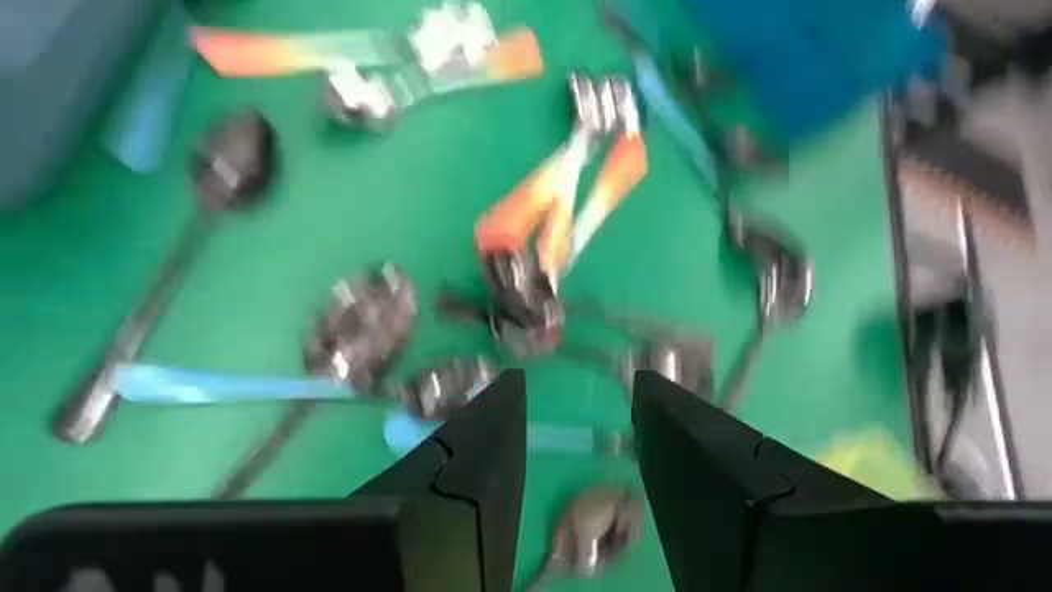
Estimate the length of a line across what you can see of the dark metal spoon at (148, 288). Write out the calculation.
Real size ≈ 16.5 cm
Edge pixels: (52, 428), (266, 120)
Apparent size = √((266 − 52)² + (428 − 120)²) = 375 px
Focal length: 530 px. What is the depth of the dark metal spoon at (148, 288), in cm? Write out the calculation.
Depth = focal length × real size ÷ apparent size = 530 × 16.5 ÷ 375 = 23.3 cm
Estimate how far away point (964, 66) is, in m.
0.63
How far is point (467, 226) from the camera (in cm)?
31.0
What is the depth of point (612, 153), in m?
0.37
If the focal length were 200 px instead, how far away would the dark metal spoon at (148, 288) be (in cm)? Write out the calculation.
Depth = focal length × real size ÷ apparent size = 200 × 16.5 ÷ 375 = 8.8 cm
